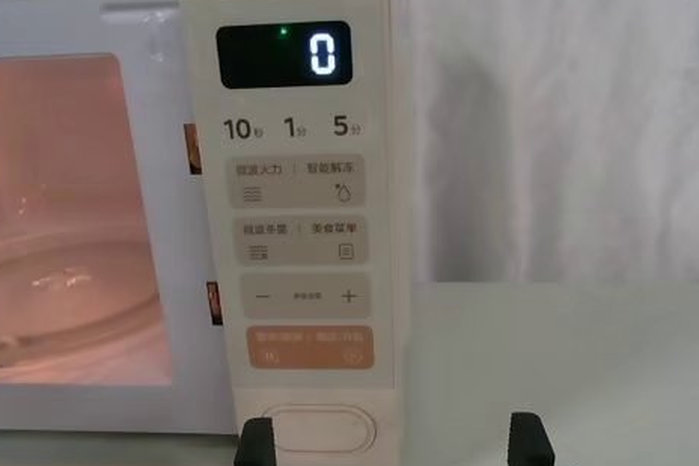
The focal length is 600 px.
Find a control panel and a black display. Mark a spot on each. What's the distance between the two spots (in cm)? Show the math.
Control panel: at (294, 193), depth ~ 25.0 cm
Black display: at (285, 56), depth ~ 23.1 cm
Difference in the image plane ~ 5.2 cm
Depth difference = 25.0 - 23.1 = 1.9 cm
Distance = sqrt(difference in the image plane**2 + depth difference**2) = sqrt(5.2**2 + 1.9**2) = 5.5 cm
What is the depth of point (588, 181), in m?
0.58
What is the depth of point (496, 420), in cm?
35.7
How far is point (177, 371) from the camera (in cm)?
29.5
